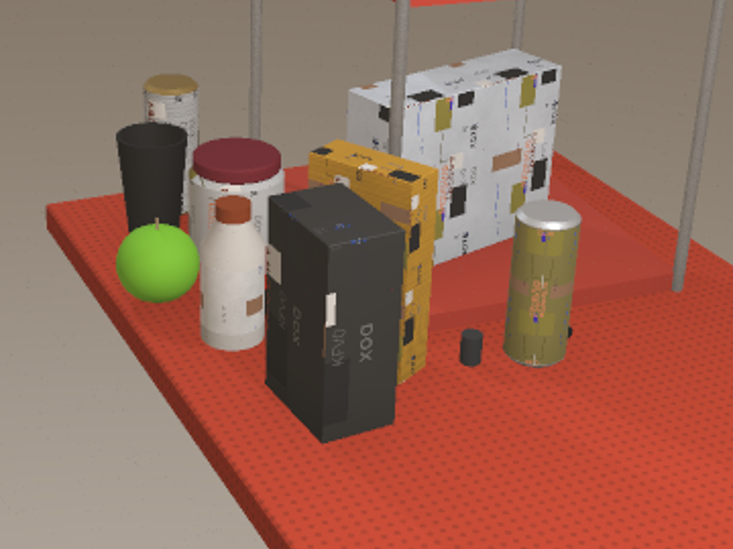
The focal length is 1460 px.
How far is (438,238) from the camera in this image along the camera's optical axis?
1.336 meters

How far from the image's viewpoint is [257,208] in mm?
1326

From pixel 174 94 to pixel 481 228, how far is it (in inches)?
12.62

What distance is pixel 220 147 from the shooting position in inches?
53.30

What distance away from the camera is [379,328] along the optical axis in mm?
1087

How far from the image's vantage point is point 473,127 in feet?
4.296

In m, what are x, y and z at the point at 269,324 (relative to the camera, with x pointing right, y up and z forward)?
(-0.076, -0.039, 1.148)

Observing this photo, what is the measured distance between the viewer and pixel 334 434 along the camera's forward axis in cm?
110.9

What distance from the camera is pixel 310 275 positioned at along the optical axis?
1067mm

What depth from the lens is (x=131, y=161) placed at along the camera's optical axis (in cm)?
134.4

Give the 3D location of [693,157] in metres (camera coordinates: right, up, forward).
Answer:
(0.292, 0.105, 1.298)

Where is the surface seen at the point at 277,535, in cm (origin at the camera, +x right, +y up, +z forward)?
(-6.1, -18.0, 101.5)

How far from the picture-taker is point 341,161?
1140mm
